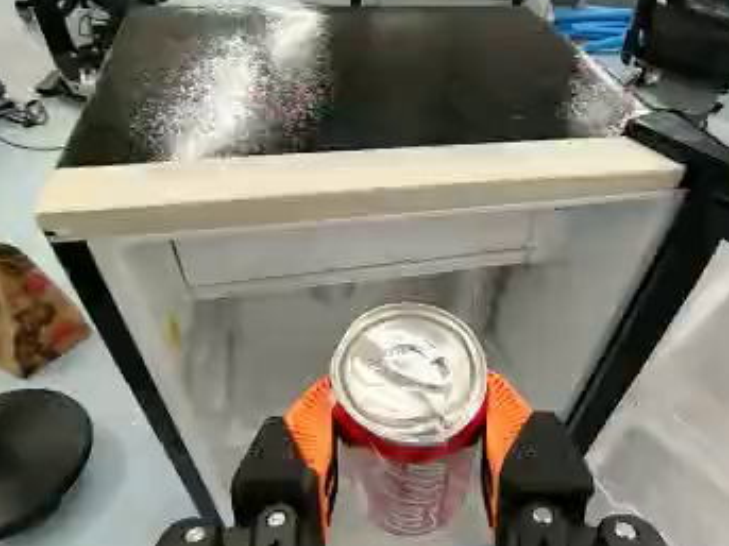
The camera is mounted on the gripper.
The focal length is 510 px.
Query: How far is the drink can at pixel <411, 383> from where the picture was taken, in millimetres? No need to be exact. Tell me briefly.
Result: 173 mm, roughly.
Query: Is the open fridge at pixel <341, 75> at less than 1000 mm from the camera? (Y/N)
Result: Y
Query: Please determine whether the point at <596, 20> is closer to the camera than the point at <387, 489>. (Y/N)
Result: N
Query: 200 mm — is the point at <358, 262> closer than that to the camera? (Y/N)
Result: N
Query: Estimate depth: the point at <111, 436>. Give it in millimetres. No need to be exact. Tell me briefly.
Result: The point at <111, 436> sits about 1067 mm away.
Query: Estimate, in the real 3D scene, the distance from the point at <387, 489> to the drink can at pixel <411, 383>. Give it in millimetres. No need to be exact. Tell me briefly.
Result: Just about 49 mm.
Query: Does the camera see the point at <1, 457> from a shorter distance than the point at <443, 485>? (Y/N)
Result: N
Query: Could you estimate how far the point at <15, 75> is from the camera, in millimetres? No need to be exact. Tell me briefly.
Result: Around 2463 mm.
